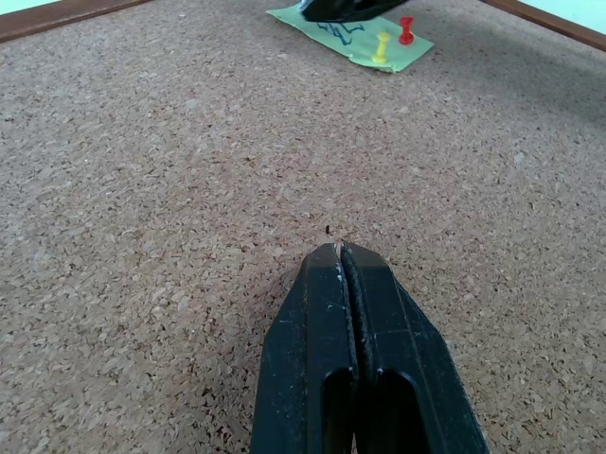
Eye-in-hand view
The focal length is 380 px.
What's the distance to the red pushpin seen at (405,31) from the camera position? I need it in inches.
Around 7.4 in.
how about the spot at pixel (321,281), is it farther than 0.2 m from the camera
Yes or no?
No.
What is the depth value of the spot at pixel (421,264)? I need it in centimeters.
Around 11.3 cm.
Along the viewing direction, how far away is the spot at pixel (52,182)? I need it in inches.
Around 4.5 in.
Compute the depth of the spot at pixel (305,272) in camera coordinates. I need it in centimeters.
Around 8.9 cm.
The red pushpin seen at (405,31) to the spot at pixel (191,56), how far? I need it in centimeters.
Around 10.7 cm.
